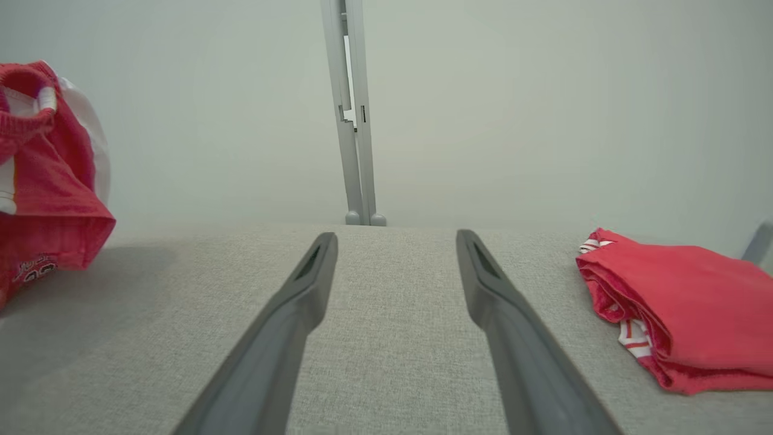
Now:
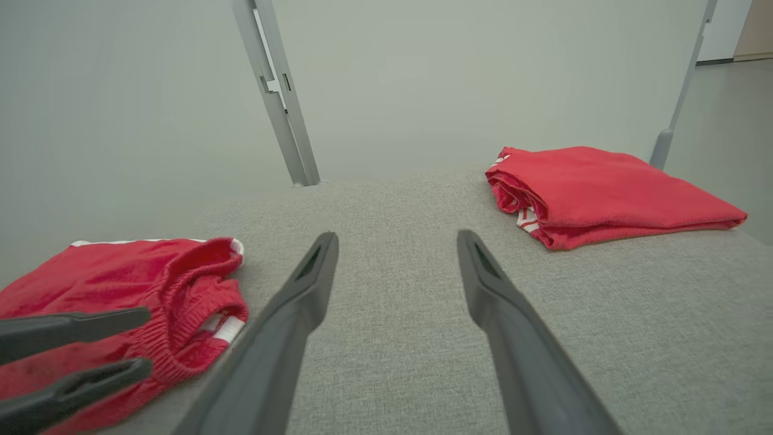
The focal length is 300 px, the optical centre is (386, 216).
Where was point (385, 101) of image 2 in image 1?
[458, 146]
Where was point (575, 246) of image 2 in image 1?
[696, 392]
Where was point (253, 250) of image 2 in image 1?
hidden
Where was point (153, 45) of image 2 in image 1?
[246, 63]
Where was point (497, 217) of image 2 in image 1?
[593, 323]
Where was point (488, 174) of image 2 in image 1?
[580, 261]
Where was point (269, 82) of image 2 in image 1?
[346, 111]
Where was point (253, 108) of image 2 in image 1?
[325, 134]
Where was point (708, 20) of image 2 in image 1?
out of view
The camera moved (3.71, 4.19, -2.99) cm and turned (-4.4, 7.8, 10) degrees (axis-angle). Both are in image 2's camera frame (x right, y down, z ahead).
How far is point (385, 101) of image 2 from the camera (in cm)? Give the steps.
Match in image 1: (458, 146)
Lens distortion: small
Corrected for the turn = (458, 146) rotated by (4.4, -7.8, -10) degrees = (402, 115)
Parallax in x = 402 - 385 = 17 px
Pixels from centre = 402 - 386 = 16 px
Depth = (focal length * move right - pixels from centre * move ahead) / parallax = (300 * 3.71 - 16 * (-2.99)) / 17 = (1113 - (-47.84)) / 17 = 1160.84 / 17 = 68.3 cm
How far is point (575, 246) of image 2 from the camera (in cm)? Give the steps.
Match in image 1: (696, 392)
Lens distortion: too large to triangulate
Estimated depth ~ 25.8 cm
